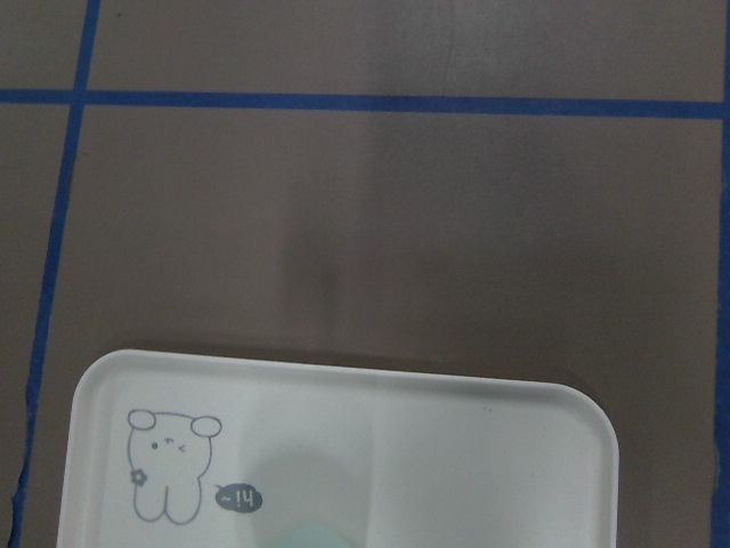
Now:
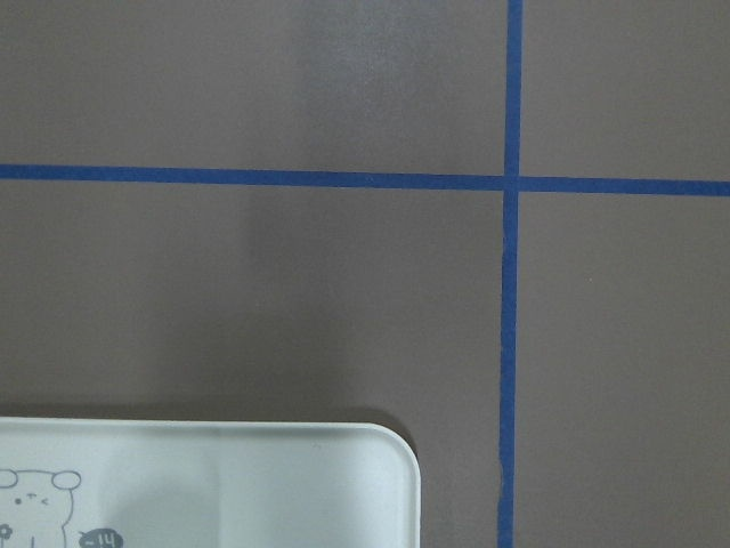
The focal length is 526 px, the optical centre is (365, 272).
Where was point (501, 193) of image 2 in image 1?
[719, 122]
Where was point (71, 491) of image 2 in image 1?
[210, 439]
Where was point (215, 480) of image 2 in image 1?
[367, 438]
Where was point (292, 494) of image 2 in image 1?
[456, 463]
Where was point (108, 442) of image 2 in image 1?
[253, 387]
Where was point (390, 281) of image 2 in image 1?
[579, 221]
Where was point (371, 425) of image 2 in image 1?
[557, 385]
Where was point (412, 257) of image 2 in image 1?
[607, 194]
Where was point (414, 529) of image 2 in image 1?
[606, 517]
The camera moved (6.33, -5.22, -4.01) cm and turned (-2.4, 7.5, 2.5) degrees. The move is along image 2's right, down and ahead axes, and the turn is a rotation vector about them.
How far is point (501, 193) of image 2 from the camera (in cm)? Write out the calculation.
Match in image 1: (719, 122)
Lens distortion: small
Corrected for the turn = (719, 122) rotated by (2.4, -7.5, -2.5) degrees = (624, 97)
Parallax in x = 624 − 501 = 123 px
Pixels from centre = 624 − 365 = 259 px
Depth = (focal length × move right − pixels from centre × move ahead) / parallax = (526 × 6.33 − 259 × (-4.01)) / 123 = (3329.58 − (-1038.59)) / 123 = 4368.17 / 123 = 35.5 cm
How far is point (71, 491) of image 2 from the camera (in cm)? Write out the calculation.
Match in image 1: (210, 439)
Lens distortion: small
Corrected for the turn = (210, 439) rotated by (2.4, -7.5, -2.5) degrees = (142, 431)
Parallax in x = 142 − 71 = 71 px
Pixels from centre = 142 − 365 = -223 px
Depth = (focal length × move right − pixels from centre × move ahead) / parallax = (526 × 6.33 − (-223) × (-4.01)) / 71 = (3329.58 − 894.23) / 71 = 2435.35 / 71 = 34.3 cm
